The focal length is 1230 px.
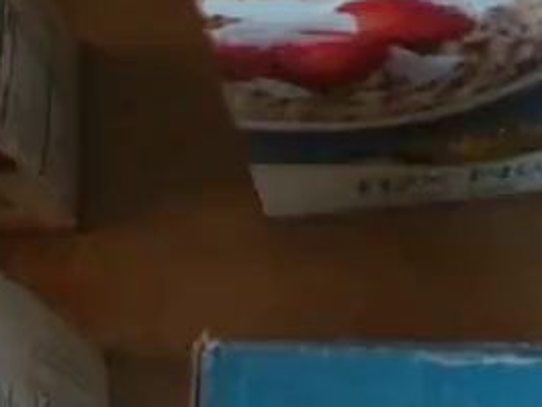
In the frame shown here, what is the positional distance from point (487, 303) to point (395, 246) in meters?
0.04

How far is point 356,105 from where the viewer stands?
0.30m

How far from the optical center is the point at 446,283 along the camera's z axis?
0.40 m

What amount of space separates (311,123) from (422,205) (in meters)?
0.10

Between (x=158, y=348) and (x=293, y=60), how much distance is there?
0.507ft

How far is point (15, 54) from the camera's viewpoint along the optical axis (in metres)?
0.35

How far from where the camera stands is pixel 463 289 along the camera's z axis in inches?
15.53

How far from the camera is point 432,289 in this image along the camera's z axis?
0.40 m

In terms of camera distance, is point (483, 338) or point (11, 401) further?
point (483, 338)

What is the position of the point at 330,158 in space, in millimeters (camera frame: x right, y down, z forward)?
(16, -12, 338)

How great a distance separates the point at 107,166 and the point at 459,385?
241 mm

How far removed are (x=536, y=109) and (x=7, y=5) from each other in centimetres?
14.5

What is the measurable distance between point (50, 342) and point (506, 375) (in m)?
0.15

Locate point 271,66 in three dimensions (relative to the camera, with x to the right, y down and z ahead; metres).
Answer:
(0.000, -0.029, 0.270)

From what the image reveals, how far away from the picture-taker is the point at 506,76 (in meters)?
0.29

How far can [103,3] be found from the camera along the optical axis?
43.5 centimetres

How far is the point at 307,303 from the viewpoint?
1.296 ft

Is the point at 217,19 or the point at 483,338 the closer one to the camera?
the point at 217,19

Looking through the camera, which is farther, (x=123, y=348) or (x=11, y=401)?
(x=123, y=348)

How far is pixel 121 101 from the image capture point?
0.42 meters

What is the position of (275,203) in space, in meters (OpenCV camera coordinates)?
(0.001, 0.000, 0.382)
